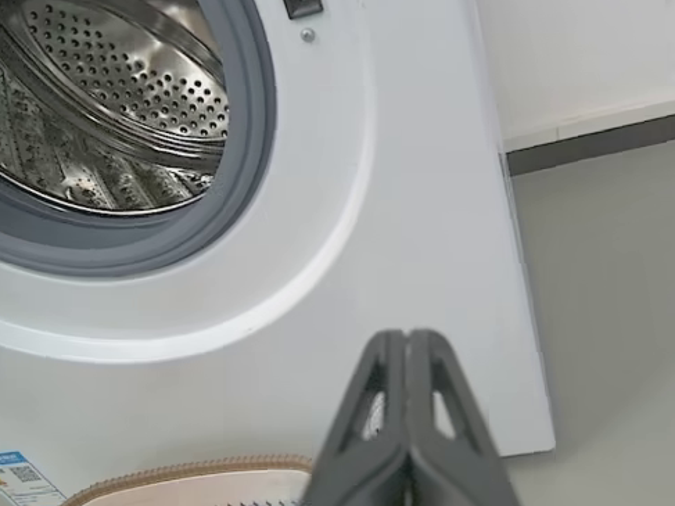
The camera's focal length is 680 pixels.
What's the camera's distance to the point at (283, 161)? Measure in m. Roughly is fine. 0.51 m from the camera.
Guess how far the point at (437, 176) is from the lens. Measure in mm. Looks like 480 mm.
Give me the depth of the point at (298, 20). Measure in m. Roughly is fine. Looks like 0.45 m.
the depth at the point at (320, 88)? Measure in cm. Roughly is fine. 47 cm, roughly.
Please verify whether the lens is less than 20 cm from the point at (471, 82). nope
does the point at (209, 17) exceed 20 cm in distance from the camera yep
